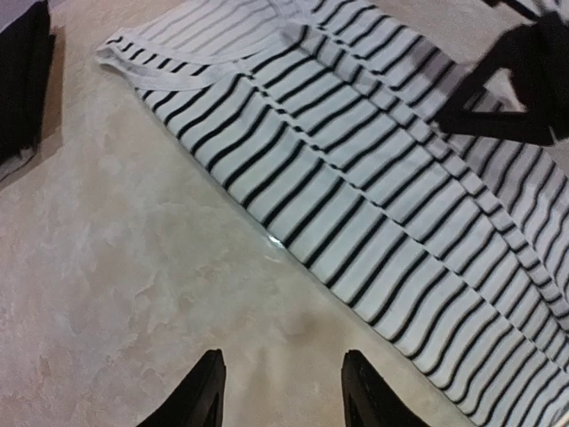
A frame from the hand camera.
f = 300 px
* **distance from camera to the surface at column 320, row 41:** 23 cm
* **the surface at column 455, row 115 depth estimate:** 18 cm
* **measured distance the surface at column 455, row 115 to the surface at column 92, row 197:** 28 cm
